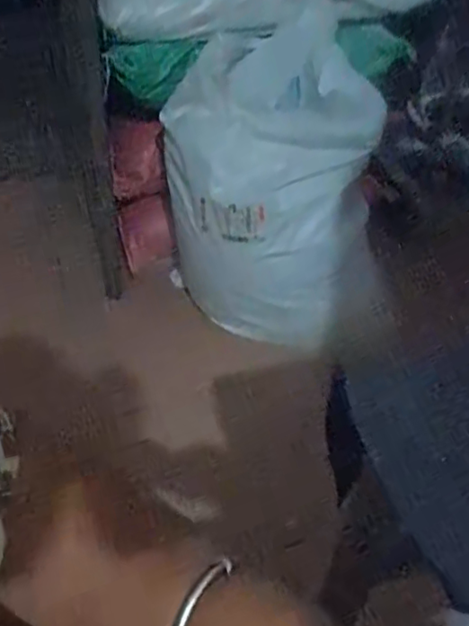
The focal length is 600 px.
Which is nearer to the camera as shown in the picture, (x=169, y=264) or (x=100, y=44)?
(x=100, y=44)

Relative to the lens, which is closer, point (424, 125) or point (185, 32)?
point (185, 32)

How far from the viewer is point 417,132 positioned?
4.587ft

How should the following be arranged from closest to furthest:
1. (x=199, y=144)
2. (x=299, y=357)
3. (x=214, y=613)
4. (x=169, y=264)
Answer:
(x=214, y=613), (x=199, y=144), (x=299, y=357), (x=169, y=264)

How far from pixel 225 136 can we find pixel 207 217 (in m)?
0.139

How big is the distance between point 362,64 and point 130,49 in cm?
44.7

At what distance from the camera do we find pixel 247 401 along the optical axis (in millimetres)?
1051

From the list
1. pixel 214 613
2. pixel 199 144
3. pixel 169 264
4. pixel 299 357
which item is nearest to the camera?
pixel 214 613

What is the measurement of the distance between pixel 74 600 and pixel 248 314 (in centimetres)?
86.2

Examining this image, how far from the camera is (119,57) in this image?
3.197ft

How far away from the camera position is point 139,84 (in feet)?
3.365

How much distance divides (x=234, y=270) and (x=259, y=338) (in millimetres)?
177

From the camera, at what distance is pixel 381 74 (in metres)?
1.166

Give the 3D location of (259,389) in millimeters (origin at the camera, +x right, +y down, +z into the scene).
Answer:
(43, 134, 1059)

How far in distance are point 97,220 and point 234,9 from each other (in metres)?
0.477

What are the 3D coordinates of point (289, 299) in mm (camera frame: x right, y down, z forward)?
(99, -26, 1087)

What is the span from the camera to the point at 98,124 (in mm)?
985

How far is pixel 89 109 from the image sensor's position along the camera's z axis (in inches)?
38.45

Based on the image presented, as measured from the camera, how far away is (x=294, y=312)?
3.652 ft

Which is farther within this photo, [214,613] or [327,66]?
[327,66]

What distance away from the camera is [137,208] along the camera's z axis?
4.070 ft

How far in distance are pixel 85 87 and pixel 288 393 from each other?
0.625 metres

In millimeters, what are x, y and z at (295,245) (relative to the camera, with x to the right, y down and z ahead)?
(100, -113, 993)
